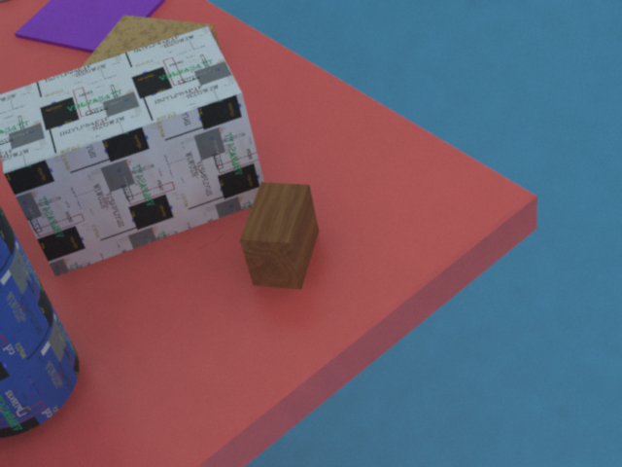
From the viewpoint of this shot, is the box located at column 129, row 150 under 8 in away?
=> No.
Need depth of the surface at column 122, row 180 from the camera.
=> 20.9 in.
What's the z-distance of the block located at column 280, row 235 from the camera?
=> 19.9 in.
Depth to the surface at column 291, row 143, please.
=> 23.9 in.
